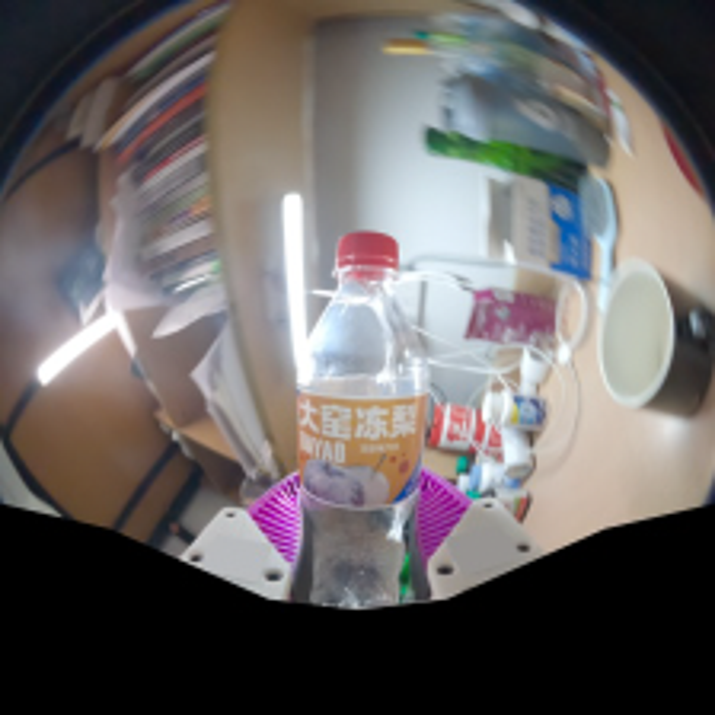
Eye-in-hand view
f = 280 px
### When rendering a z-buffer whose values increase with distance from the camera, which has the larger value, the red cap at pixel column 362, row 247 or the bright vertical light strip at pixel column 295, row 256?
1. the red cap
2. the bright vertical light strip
2

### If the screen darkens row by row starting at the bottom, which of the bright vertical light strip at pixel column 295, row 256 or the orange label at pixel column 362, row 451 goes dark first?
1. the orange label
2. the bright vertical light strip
1

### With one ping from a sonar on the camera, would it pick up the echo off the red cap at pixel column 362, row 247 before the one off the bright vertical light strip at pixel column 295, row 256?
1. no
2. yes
2

